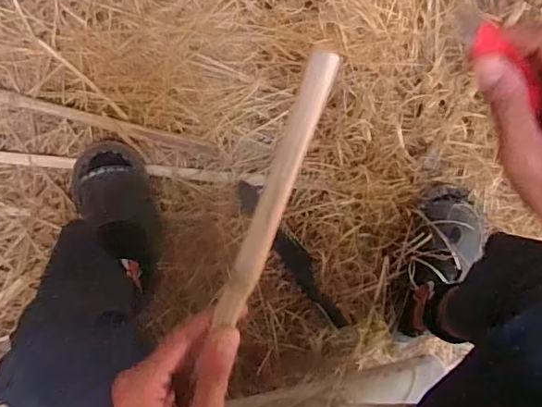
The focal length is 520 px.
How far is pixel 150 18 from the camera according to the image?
85.0 cm

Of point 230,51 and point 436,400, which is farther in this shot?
point 230,51

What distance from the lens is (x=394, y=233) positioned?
0.91 m

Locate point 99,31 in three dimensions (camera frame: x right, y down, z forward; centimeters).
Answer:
(-28.5, -28.5, 86.3)

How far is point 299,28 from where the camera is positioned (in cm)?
87.9

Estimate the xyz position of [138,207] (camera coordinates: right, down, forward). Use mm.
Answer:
(-220, 7, 860)

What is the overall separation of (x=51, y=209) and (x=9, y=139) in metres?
0.15

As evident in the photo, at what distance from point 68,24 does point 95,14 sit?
0.154ft

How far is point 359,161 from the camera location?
89.9 cm

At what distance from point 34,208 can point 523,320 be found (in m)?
0.76

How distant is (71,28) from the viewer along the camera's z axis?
2.808 ft

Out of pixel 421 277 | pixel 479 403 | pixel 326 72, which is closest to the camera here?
pixel 326 72

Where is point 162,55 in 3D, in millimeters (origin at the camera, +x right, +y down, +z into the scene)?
(-182, -247, 867)

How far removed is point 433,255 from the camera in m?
0.86

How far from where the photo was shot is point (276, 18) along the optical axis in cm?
86.3

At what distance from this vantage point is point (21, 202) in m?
0.91

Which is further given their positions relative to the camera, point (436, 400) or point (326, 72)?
point (436, 400)

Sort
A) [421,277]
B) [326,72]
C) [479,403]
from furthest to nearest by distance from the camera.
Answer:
1. [421,277]
2. [479,403]
3. [326,72]

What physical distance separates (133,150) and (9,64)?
25.5 cm

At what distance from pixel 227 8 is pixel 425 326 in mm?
595

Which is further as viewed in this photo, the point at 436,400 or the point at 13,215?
the point at 13,215

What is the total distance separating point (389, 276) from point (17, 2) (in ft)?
2.52

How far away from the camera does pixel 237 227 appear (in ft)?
2.93
